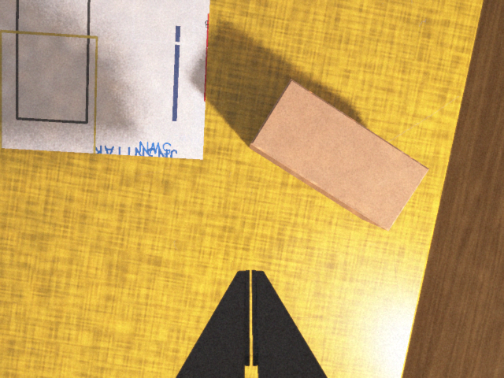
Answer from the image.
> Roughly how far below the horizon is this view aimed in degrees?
Approx. 86°.
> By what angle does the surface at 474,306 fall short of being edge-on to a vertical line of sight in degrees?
Approx. 0°.
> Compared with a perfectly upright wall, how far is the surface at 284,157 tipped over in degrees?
Approx. 89°.
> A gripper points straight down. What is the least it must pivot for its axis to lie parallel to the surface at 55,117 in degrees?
Approx. 90°.
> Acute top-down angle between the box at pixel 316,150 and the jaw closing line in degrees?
Approx. 32°.
